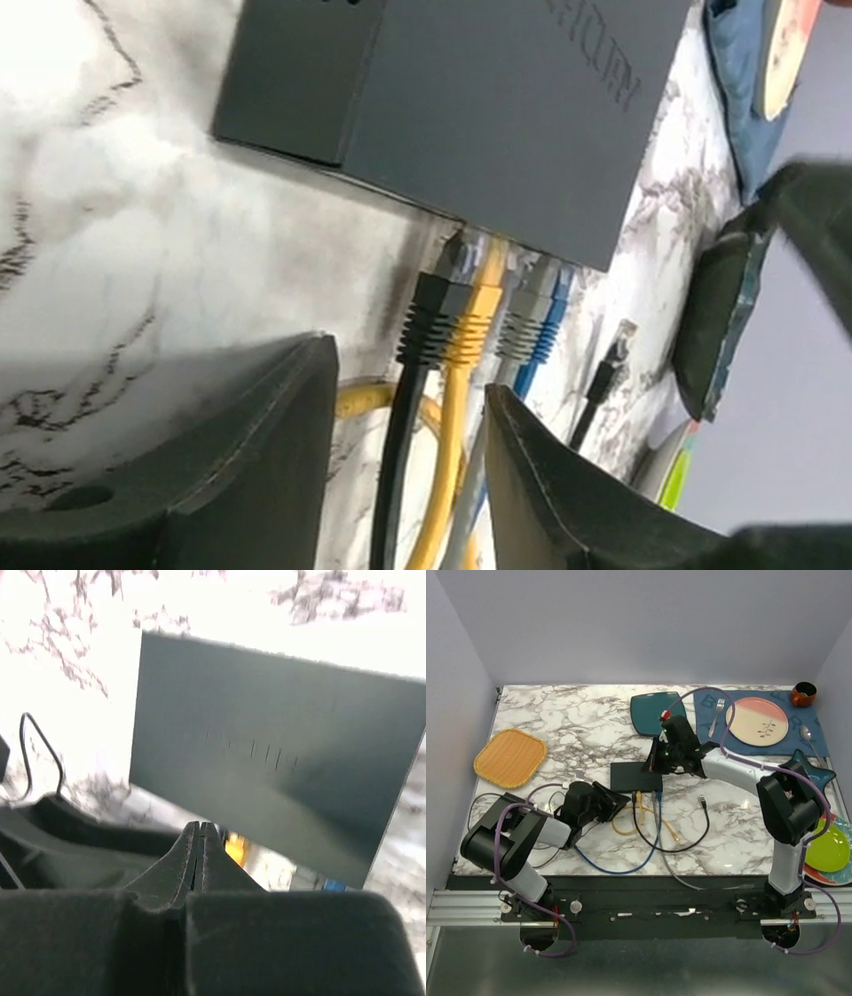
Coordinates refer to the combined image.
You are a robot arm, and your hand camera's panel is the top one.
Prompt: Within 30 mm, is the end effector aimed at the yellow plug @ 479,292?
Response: Yep

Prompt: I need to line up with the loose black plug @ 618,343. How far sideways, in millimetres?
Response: It's 106 mm to the right.

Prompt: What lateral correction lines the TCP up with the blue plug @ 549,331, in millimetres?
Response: That's 45 mm to the right.

